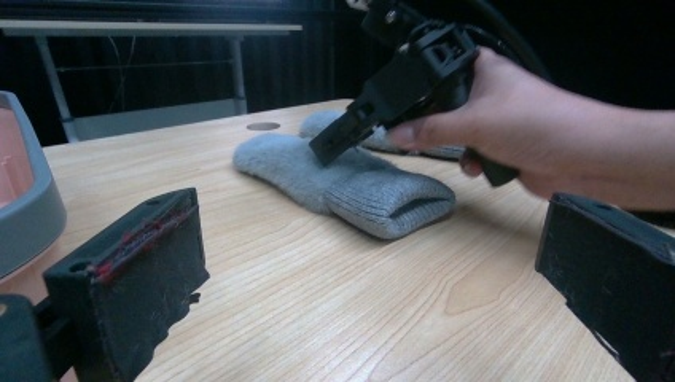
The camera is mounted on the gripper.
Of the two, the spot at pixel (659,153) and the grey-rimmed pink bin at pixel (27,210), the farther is the spot at pixel (659,153).
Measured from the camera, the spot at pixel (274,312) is 0.180 m away.
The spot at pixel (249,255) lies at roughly 0.226 m from the camera.
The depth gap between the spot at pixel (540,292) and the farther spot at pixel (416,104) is 0.030 m.
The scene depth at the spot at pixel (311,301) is 0.187 m.
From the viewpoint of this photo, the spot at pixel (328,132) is 0.261 m away.
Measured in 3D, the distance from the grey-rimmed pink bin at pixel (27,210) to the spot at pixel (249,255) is 0.140 m.
